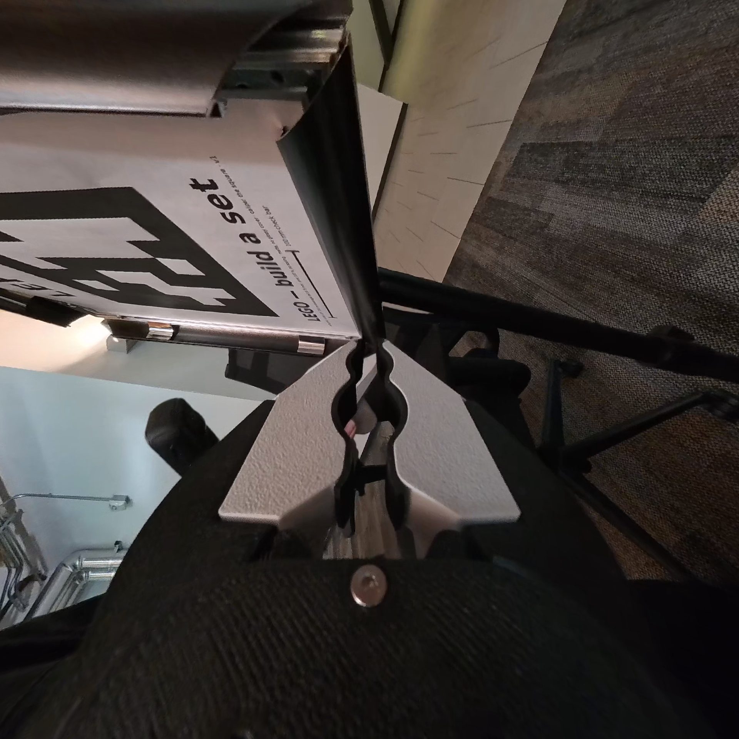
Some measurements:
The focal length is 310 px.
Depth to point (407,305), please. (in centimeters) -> About 25 centimeters
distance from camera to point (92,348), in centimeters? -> About 242 centimeters
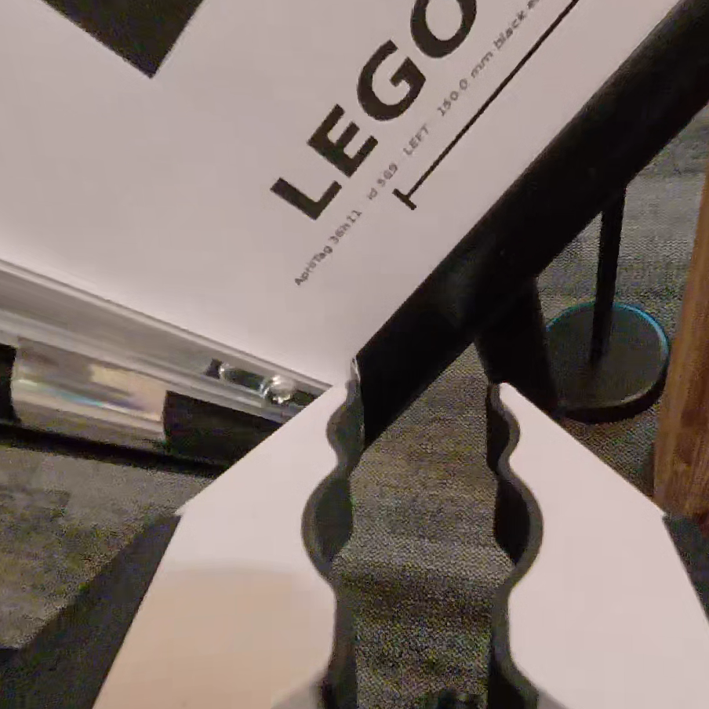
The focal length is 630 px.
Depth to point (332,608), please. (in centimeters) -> About 8 centimeters
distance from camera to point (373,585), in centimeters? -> About 103 centimeters
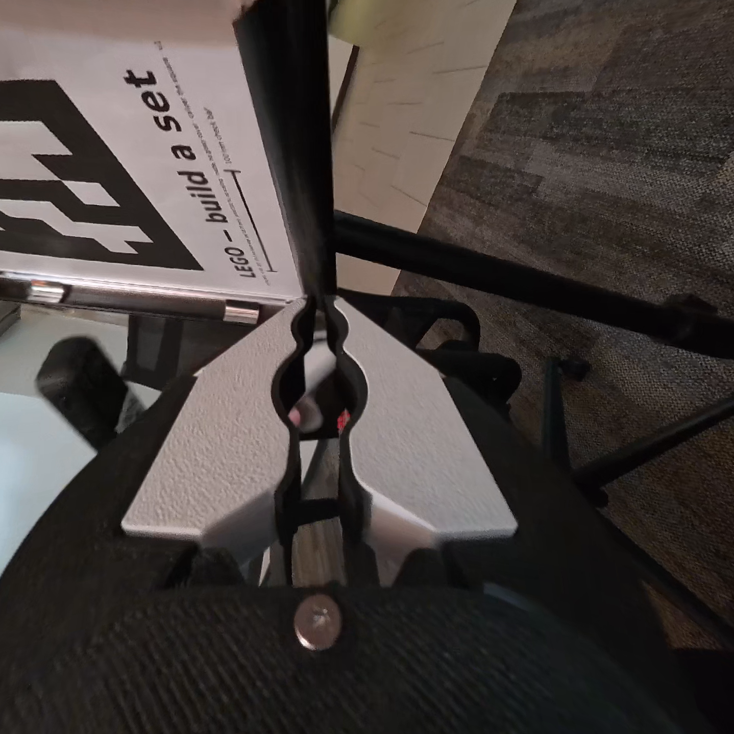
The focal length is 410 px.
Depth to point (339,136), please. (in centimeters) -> About 394 centimeters
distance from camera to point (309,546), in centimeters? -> About 278 centimeters
